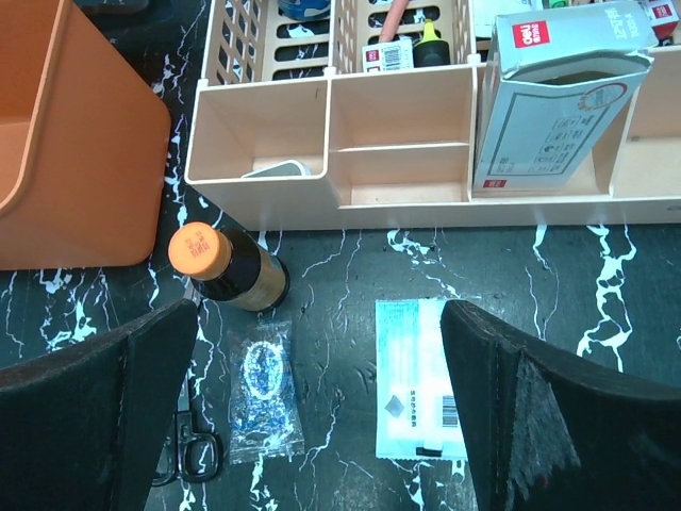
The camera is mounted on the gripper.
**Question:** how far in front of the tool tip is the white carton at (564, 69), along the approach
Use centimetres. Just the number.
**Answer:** 7.4

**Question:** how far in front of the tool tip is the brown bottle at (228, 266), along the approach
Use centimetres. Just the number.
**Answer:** 6.2

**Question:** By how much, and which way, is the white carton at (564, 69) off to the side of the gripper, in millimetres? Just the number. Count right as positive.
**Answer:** 95

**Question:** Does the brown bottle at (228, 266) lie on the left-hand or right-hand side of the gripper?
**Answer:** left

